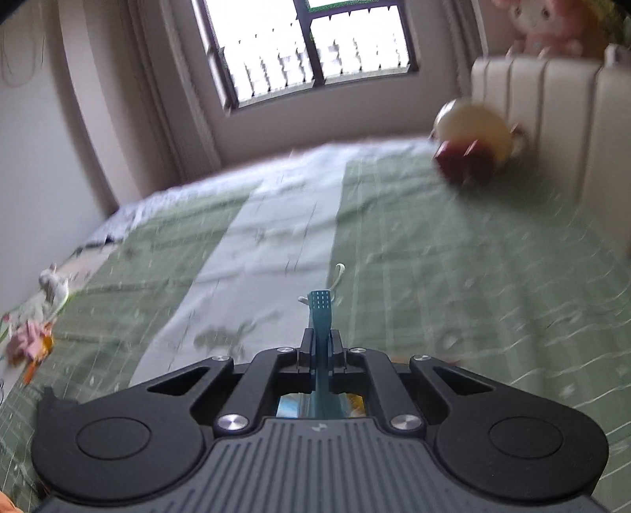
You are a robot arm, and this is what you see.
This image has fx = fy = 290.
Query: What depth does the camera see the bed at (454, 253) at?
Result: 45.2 cm
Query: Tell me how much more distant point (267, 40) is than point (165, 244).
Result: 77.7 cm
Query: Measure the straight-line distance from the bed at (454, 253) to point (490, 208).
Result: 17.6 cm
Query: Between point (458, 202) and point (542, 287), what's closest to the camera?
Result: point (542, 287)
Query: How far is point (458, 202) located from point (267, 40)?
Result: 183.7 cm
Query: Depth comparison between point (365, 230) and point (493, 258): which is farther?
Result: point (365, 230)
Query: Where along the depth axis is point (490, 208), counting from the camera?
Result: 52.4 cm
